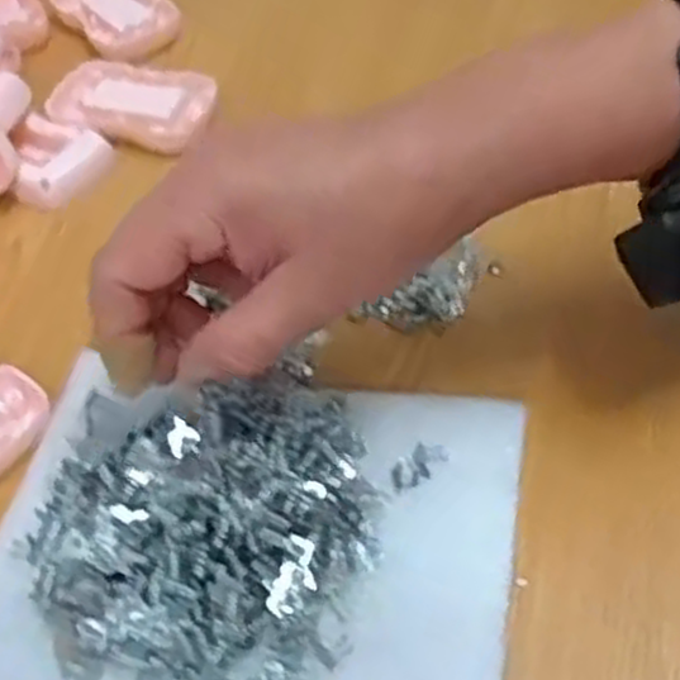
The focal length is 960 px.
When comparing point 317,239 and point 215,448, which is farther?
point 215,448

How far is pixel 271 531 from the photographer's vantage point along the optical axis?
322mm

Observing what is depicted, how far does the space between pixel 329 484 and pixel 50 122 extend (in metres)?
0.284

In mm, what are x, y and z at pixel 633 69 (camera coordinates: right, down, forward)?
(92, -85, 301)

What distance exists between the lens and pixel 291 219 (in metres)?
0.297

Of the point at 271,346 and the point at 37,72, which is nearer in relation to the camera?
the point at 271,346

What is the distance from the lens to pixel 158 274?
11.93 inches

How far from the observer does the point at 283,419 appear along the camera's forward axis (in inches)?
14.29

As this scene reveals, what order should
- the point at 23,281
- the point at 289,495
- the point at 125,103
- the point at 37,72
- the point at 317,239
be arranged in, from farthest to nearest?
the point at 37,72 → the point at 125,103 → the point at 23,281 → the point at 289,495 → the point at 317,239

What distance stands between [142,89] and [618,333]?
0.296 meters

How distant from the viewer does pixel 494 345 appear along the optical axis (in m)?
0.414

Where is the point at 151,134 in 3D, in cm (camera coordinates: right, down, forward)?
(-10.1, -11.0, 50.8)

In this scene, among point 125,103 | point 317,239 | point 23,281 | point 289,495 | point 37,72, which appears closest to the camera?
point 317,239

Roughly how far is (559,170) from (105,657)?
0.710 feet

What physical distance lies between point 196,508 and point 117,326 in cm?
6.8

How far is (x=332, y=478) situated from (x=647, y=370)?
14.3 centimetres

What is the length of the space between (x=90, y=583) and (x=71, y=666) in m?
0.027

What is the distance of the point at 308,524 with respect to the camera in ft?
1.079

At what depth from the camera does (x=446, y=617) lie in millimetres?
322

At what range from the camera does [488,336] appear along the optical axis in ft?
1.367

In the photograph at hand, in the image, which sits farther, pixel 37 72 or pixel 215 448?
pixel 37 72

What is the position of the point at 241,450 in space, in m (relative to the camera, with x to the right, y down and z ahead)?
(-0.035, 0.039, 0.339)

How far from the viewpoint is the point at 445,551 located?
1.112ft
